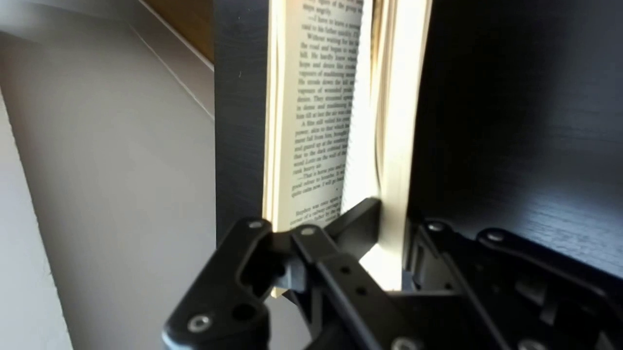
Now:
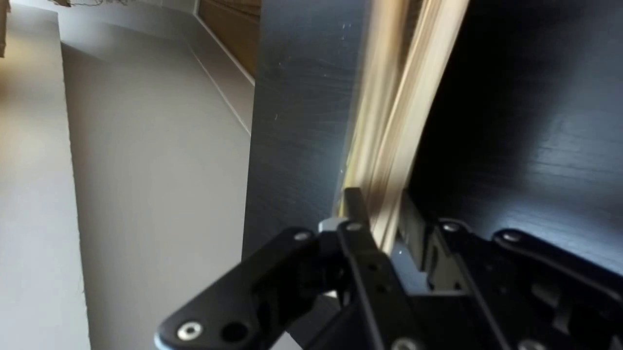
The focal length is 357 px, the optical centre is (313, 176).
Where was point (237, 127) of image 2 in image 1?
[196, 110]
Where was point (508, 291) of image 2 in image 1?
on the gripper
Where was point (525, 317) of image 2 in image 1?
on the gripper
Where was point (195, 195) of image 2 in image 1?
[157, 175]
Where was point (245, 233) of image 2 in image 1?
[217, 199]
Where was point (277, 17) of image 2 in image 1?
out of view
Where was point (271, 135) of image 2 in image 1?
[237, 94]
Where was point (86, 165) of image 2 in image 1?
[32, 150]
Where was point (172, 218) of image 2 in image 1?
[135, 198]
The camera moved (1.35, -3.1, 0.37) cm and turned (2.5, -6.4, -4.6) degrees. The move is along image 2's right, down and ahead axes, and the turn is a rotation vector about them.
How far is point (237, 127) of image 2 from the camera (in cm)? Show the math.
Same point in image 1: (196, 110)
Lens distortion: small
Corrected for the turn = (196, 110) rotated by (-2.5, 6.4, 4.6) degrees = (244, 120)
Disparity in x = 244 - 237 = 7 px, too small to triangulate
Estimated depth ≈ 102.0 cm
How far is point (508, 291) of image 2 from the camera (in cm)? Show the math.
Same point in image 1: it moves with the camera, so can't triangulate
Estimated depth ≈ 8.8 cm
